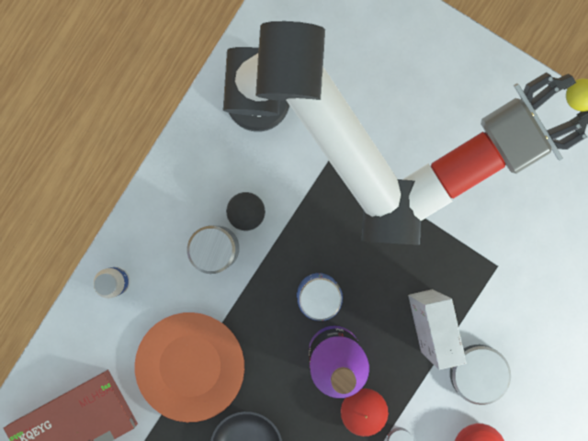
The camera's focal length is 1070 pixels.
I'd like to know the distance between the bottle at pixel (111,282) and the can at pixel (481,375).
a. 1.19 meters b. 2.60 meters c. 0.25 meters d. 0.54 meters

d. 0.54 meters

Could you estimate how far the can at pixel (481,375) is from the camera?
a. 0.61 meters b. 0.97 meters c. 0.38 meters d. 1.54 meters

d. 1.54 meters

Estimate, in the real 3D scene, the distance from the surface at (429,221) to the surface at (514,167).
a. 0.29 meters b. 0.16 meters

a. 0.29 meters

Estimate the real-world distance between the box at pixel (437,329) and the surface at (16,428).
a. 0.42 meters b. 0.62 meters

b. 0.62 meters

